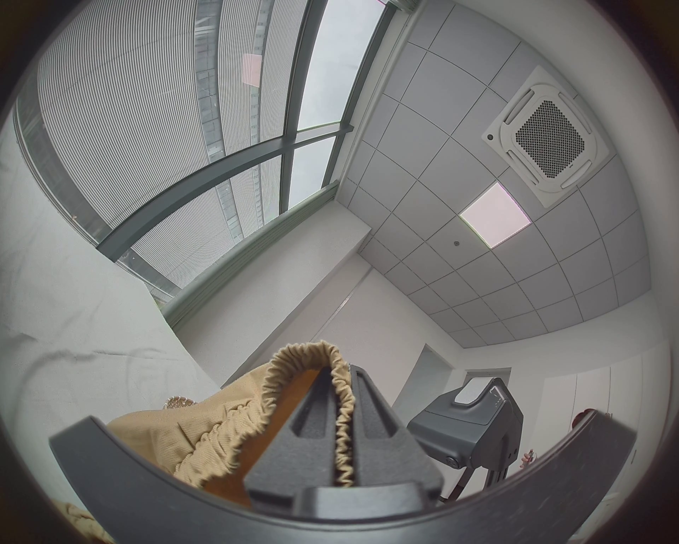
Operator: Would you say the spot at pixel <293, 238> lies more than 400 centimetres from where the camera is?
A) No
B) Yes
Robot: A
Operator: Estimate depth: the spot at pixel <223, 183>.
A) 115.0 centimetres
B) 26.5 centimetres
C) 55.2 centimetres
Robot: A
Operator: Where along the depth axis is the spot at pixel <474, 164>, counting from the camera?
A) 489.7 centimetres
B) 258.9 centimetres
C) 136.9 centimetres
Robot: C
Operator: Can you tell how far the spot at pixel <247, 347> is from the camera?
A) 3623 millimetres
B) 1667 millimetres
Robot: B
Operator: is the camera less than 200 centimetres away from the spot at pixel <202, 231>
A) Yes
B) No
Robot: A
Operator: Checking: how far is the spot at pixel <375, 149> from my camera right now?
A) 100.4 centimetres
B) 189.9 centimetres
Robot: B
